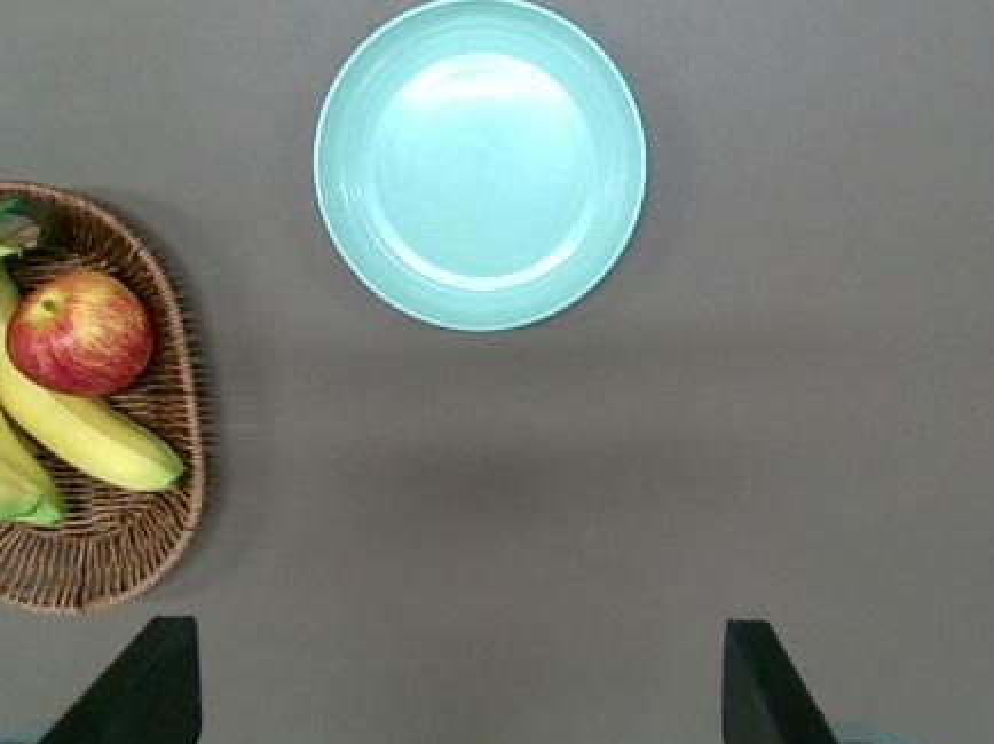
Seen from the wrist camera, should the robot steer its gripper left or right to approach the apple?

Left.

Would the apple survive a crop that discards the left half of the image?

No.

